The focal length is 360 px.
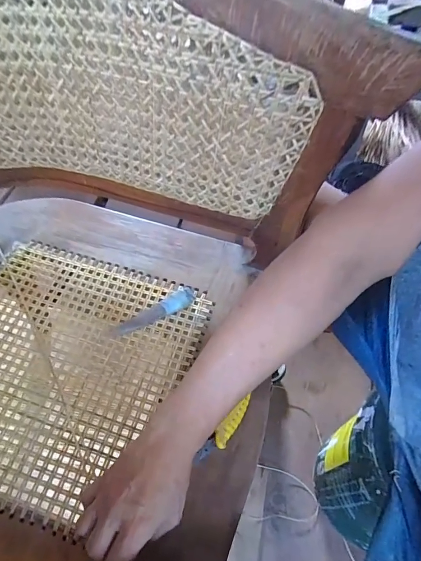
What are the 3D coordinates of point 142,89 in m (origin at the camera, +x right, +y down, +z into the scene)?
(-0.077, -0.189, 0.407)

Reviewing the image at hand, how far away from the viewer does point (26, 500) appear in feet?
1.082

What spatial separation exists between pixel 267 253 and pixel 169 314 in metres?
0.163

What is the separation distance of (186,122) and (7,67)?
209 mm

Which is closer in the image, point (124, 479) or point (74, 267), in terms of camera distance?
point (124, 479)

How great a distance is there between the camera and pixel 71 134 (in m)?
0.469

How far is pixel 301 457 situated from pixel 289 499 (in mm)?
94

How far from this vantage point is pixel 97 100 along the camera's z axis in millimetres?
430

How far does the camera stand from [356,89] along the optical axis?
37.1 centimetres

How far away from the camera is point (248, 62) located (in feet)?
1.182

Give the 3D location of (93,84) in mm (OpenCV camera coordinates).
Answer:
(-133, -203, 418)

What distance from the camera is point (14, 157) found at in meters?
0.492

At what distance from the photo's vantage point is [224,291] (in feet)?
1.742

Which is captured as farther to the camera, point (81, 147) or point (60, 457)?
point (81, 147)

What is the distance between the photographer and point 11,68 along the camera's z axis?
0.415m

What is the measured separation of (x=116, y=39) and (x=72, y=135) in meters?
0.133

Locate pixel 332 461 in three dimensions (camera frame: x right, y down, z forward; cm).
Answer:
(21.8, 34.1, 64.6)

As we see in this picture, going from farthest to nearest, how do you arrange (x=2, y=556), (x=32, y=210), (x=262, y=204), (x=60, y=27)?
(x=32, y=210)
(x=262, y=204)
(x=60, y=27)
(x=2, y=556)

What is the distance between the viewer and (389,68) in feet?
1.181

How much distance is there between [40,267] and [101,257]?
9.1 centimetres

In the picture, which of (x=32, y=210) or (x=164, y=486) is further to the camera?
(x=32, y=210)

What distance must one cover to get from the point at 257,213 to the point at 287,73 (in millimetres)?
160

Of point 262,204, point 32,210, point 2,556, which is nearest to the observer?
point 2,556
